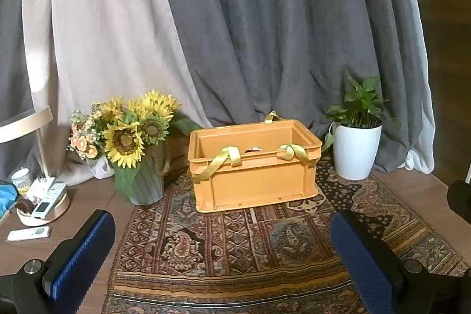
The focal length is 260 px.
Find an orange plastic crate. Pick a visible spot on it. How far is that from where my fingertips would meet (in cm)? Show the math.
Where the fingertips would meet: at (221, 204), depth ~ 13.1 cm
Orange plastic crate: at (254, 171), depth ~ 56.2 cm
Forward = object depth - fingertip depth = 56.2 - 13.1 = 43.1 cm
Right of the fingertips ~ 7.1 cm
Down from the fingertips ~ 4.1 cm
Straight-line distance = sqrt(forward**2 + right**2 + down**2) = sqrt(43.1**2 + 7.1**2 + 4.1**2) = 43.9 cm
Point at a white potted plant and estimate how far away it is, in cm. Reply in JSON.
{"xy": [355, 141], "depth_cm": 59.3}
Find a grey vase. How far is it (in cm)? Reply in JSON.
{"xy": [149, 181], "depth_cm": 61.7}
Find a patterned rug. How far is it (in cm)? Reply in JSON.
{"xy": [234, 273], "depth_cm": 41.5}
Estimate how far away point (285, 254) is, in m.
0.444
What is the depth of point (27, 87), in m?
0.667
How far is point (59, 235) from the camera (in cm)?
52.7
